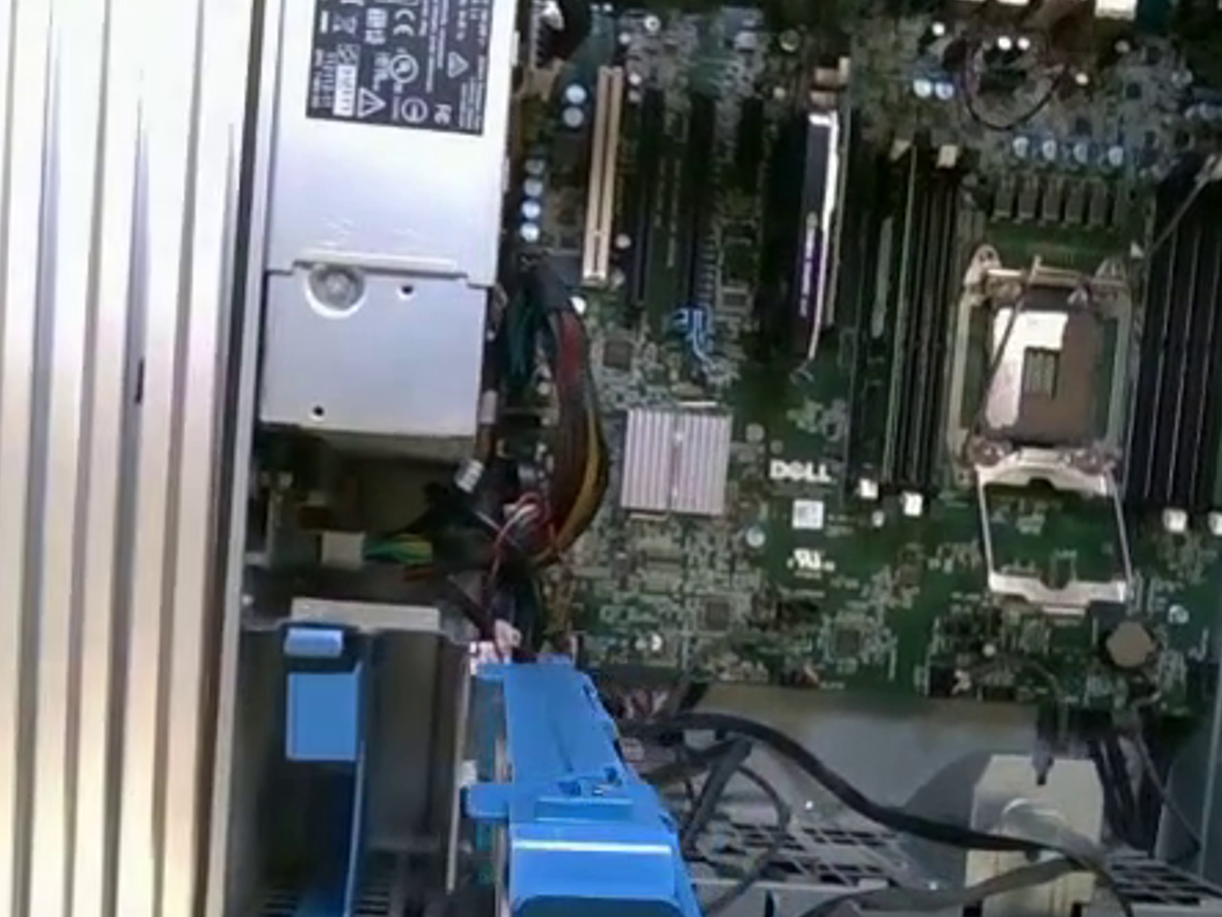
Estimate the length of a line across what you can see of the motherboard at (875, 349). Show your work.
Actual span ≈ 28.9 cm
Edges: (855, 686), (895, 13)
Span in the image = √((895 − 855)² + (686 − 13)²) = 674 px
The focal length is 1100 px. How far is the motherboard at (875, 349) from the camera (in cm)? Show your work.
Depth = focal length × actual span / span in the image = 1100 × 28.9 / 674 = 47.2 cm
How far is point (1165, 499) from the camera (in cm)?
47.7
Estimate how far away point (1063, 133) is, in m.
0.47
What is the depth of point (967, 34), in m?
0.46
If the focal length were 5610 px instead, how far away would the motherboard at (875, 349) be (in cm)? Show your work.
Depth = focal length × actual span / span in the image = 5610 × 28.9 / 674 = 240.5 cm
